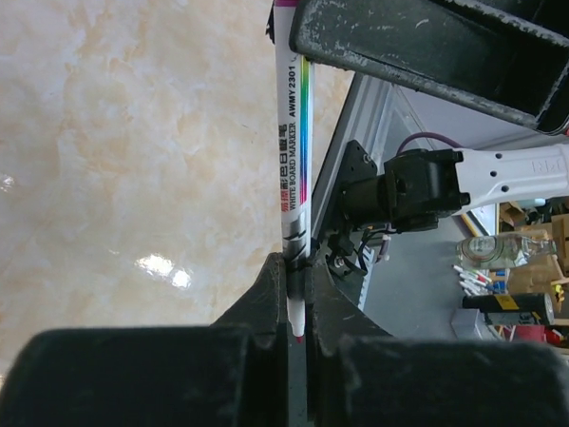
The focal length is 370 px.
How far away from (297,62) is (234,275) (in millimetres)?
283

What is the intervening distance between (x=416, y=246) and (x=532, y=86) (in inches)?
21.90

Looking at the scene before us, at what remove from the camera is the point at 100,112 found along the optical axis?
290 millimetres

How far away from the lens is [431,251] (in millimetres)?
673

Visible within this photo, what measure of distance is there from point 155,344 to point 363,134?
0.562 meters

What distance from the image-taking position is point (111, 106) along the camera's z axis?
0.297 metres

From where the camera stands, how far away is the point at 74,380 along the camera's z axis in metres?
0.032

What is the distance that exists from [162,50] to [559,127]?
326mm

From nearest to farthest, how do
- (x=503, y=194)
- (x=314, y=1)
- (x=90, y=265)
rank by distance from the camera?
(x=314, y=1), (x=90, y=265), (x=503, y=194)

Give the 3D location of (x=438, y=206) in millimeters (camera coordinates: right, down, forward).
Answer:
(158, -7, 376)

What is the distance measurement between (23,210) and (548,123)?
0.938 feet

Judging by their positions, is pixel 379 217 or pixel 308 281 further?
pixel 379 217

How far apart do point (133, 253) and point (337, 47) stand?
9.81 inches

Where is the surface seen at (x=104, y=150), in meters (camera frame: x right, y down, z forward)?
(-0.139, -0.048, 0.288)

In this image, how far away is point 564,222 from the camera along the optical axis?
11.897ft

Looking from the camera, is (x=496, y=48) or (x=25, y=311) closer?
(x=496, y=48)

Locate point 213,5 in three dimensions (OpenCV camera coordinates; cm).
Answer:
(-7.5, -22.0, 39.2)

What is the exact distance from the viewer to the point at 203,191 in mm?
347

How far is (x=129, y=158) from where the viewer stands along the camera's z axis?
0.989 feet

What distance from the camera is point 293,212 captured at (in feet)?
0.400

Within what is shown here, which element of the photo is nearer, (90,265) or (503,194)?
(90,265)

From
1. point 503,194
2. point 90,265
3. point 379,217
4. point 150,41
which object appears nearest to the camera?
point 90,265

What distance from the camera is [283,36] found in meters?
0.093
